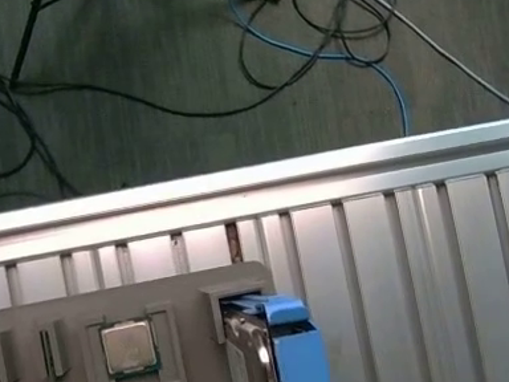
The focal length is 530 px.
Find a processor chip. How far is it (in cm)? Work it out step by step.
Location: (126, 341)
Edges: (124, 323), (134, 371)
Size in pixels = √((134 - 124)² + (371 - 323)²) = 49 px
Real size ≈ 3.3 cm
Distance from the camera = focal length × real size / size in pixels = 530 × 3.3 / 49 = 35.7 cm
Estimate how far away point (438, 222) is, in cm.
38.4
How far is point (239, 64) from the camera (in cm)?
122.9
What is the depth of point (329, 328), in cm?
37.7
